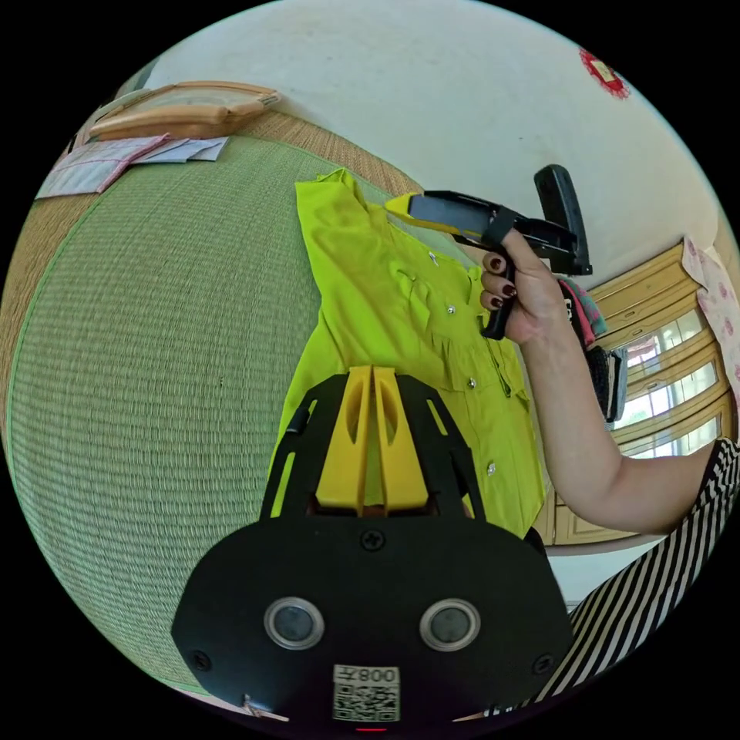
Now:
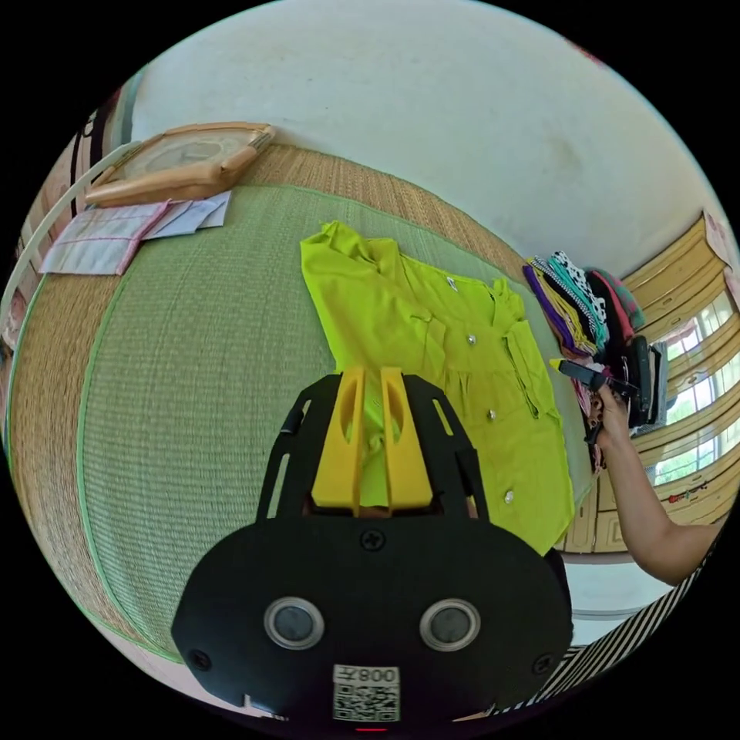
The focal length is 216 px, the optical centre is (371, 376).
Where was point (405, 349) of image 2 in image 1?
[391, 299]
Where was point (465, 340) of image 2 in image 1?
[446, 309]
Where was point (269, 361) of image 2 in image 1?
[243, 282]
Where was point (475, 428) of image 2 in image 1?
[458, 392]
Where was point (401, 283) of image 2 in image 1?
[389, 240]
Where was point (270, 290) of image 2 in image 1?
[255, 219]
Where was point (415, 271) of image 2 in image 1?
[399, 238]
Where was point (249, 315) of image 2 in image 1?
[228, 236]
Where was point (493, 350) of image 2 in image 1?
[470, 325]
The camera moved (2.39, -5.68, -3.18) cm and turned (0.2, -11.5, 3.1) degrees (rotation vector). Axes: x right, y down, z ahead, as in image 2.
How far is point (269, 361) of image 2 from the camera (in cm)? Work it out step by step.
Match in image 1: (243, 282)
Lens distortion: too large to triangulate
Depth by eye: about 20.0 cm
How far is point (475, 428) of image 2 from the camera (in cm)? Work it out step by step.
Match in image 1: (458, 392)
Lens distortion: too large to triangulate
Depth by eye: about 28.4 cm
